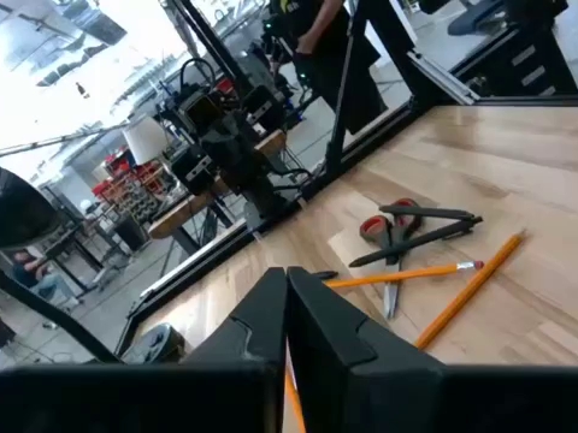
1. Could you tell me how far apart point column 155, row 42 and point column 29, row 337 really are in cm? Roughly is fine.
380 centimeters
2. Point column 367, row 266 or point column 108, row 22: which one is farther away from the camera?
Point column 108, row 22
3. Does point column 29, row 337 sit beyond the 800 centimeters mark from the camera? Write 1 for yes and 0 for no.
0
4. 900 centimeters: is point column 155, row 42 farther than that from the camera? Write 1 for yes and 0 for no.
0
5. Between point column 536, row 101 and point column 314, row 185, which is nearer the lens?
Point column 536, row 101
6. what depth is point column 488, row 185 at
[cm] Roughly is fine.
45 centimeters
